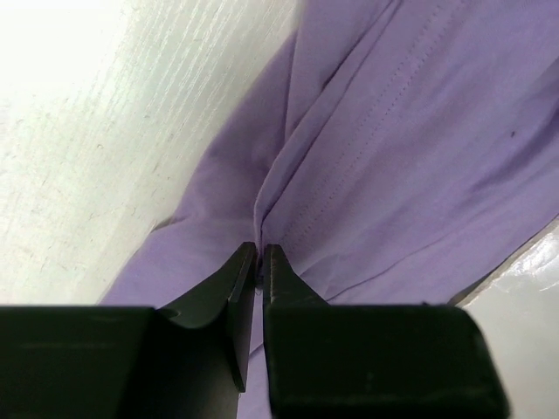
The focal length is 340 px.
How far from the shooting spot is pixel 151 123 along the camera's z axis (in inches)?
5.83

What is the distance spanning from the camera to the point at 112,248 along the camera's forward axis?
176 mm

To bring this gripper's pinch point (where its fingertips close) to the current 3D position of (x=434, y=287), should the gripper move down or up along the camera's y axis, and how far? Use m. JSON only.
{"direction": "down", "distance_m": 0.036}

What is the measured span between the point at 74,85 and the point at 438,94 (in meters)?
0.162

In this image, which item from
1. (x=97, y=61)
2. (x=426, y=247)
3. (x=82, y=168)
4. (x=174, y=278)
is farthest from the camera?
(x=426, y=247)

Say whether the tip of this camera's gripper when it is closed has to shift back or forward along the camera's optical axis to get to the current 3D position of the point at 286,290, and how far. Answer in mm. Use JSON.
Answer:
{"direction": "back", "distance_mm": 57}

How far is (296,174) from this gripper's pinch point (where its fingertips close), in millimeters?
41

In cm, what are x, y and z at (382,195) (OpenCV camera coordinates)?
(6.1, -0.9, 19.1)

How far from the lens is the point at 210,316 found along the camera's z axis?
2.97 inches

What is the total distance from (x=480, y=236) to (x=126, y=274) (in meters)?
0.216

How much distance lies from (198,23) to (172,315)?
11.2 cm

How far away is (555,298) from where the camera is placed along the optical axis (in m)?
0.289

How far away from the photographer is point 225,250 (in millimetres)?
174

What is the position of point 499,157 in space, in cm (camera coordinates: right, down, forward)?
(12.8, -3.1, 19.2)

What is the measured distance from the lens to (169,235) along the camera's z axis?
6.69 inches

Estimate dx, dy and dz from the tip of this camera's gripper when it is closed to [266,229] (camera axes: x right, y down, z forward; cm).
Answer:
(0.2, -0.9, 1.8)

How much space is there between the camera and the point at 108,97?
5.46 inches

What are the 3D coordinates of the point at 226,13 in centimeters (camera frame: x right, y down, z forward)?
(-1.8, -7.7, 13.2)

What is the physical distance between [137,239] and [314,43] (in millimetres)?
126

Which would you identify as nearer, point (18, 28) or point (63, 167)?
point (18, 28)

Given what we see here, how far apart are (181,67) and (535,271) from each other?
291mm

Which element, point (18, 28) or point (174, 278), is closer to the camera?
point (18, 28)

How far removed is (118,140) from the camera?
149 millimetres

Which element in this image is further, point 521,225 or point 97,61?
point 521,225

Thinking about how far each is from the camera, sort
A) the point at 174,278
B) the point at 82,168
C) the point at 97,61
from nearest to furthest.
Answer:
1. the point at 97,61
2. the point at 82,168
3. the point at 174,278

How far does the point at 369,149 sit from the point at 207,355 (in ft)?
0.441

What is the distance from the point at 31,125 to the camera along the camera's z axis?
0.138 m
